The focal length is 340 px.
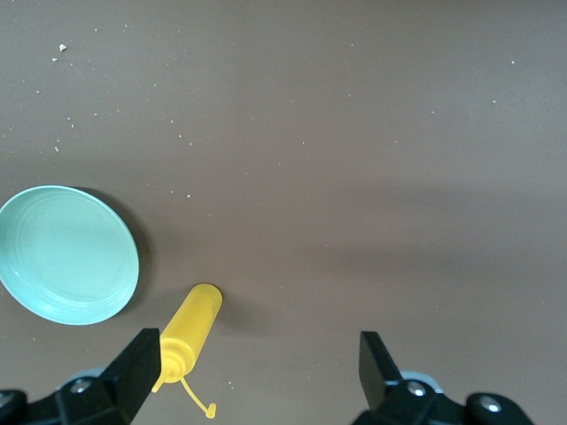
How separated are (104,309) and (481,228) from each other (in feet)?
1.71

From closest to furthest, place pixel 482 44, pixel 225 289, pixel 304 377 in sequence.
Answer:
pixel 482 44, pixel 225 289, pixel 304 377

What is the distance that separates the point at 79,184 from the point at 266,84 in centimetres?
27.8

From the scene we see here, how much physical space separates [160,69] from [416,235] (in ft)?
1.25

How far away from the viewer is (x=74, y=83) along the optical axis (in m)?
0.42

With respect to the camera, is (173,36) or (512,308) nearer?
(173,36)

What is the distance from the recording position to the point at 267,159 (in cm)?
42.9

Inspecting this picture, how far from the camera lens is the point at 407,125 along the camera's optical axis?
0.41 metres

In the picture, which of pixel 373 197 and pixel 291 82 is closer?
pixel 291 82

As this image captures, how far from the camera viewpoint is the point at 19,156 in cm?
44.4

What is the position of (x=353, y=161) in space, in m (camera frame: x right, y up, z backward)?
(0.085, 0.065, -0.426)

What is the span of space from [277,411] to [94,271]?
1.137 ft

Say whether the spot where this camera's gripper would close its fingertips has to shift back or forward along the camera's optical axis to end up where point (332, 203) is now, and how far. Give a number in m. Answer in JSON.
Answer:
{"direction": "forward", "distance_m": 0.275}

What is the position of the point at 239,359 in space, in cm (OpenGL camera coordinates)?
(-6.9, -21.8, -50.9)

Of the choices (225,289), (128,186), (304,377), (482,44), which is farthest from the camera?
(304,377)

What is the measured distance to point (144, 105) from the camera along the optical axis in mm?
420

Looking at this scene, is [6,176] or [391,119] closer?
[391,119]

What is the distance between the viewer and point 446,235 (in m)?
0.45

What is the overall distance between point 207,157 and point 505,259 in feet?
1.35

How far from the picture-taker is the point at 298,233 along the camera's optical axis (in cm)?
45.1

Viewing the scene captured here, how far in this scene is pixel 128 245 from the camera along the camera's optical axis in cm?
45.8

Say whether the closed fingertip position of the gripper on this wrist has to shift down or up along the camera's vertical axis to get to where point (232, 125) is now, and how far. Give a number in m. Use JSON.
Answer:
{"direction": "up", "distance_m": 0.169}

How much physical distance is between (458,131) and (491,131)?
1.54 inches

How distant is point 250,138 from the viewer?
1.391ft

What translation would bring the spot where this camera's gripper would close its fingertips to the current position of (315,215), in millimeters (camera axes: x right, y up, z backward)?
(49, 58, -280)

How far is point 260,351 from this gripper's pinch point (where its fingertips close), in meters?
0.37

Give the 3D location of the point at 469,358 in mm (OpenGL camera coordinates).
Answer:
(265, -209, -491)
